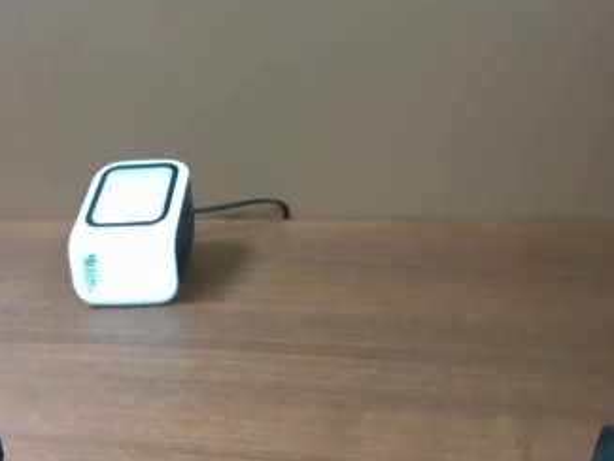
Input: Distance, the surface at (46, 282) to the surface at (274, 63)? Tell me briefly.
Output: I get 297 mm.
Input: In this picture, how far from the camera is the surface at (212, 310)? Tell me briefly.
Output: Looks like 500 mm.
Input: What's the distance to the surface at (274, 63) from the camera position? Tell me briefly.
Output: It's about 587 mm away.
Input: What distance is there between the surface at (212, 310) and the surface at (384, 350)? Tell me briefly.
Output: Straight line: 147 mm.
